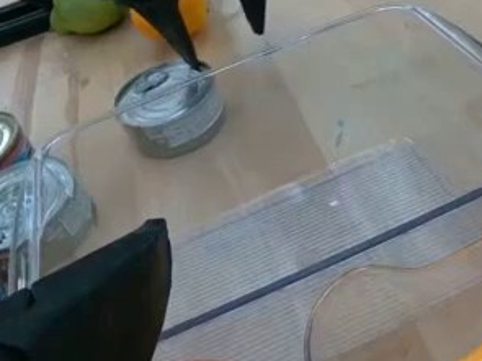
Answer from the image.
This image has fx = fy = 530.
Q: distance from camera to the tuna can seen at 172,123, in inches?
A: Around 16.2 inches.
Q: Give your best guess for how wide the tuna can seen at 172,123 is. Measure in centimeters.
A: Somewhere near 7.7 centimeters.
